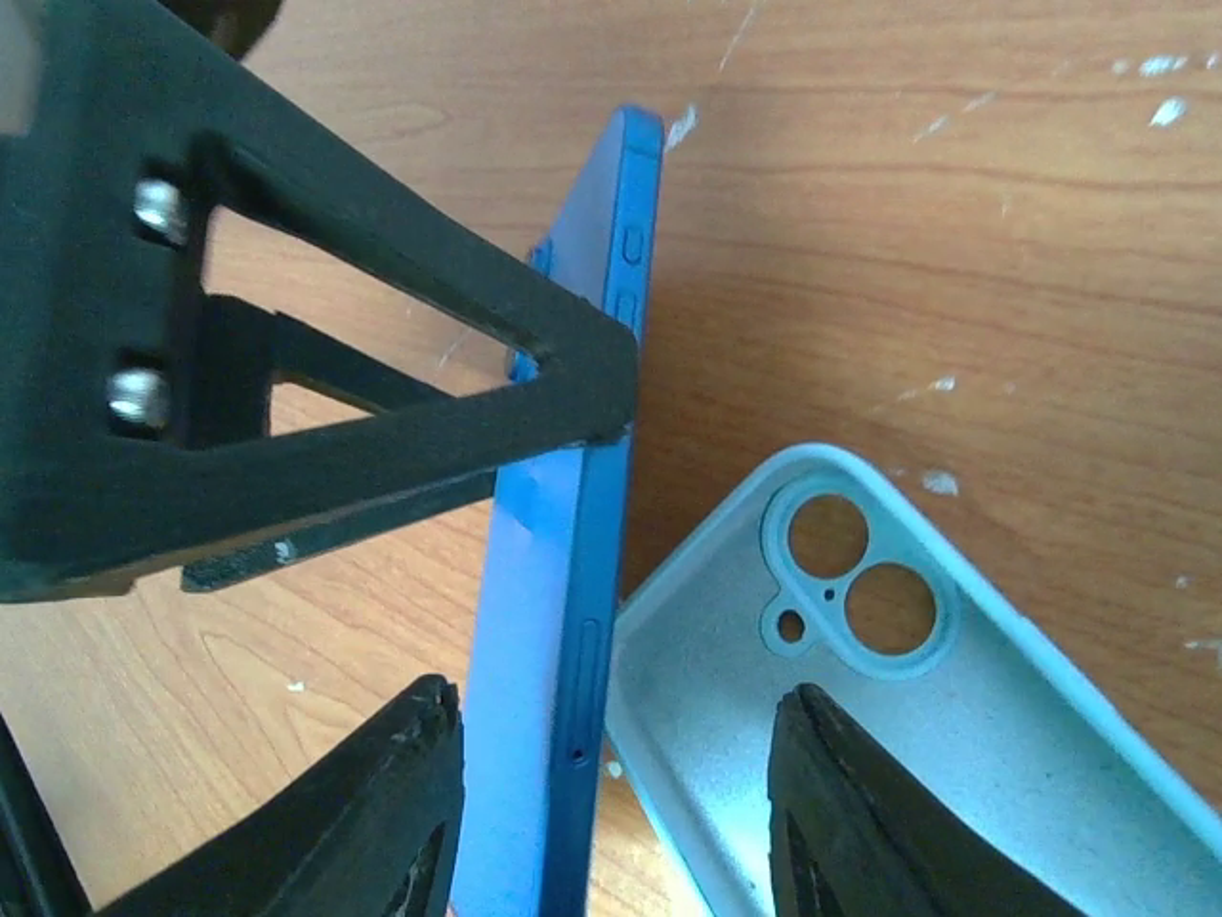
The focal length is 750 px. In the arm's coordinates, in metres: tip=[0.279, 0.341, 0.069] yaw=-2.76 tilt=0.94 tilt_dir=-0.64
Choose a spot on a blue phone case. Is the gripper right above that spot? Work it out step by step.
Blue phone case: pixel (548, 597)
Spot straight below the gripper: (805, 694)
Gap right in the picture ≈ -0.019 m
Gap up in the picture ≈ 0.016 m
Picture right, in the arm's axes = (cos(yaw), sin(yaw)) = (cos(-2.76), sin(-2.76)) = (-0.928, -0.372)
Picture up, in the arm's axes = (-sin(yaw), cos(yaw)) = (0.372, -0.928)
Move = gap right · picture right + gap up · picture up = -0.019 · (-0.928, -0.372) + 0.016 · (0.372, -0.928) = (0.024, -0.008) m
New position = tip + move = (0.279, 0.341) + (0.024, -0.008) = (0.303, 0.333) m
Length of the move = √(0.024² + (-0.008)²) = 0.025 m
Lined up (within 0.02 m)? 0.025 ≥ 0.02, so no
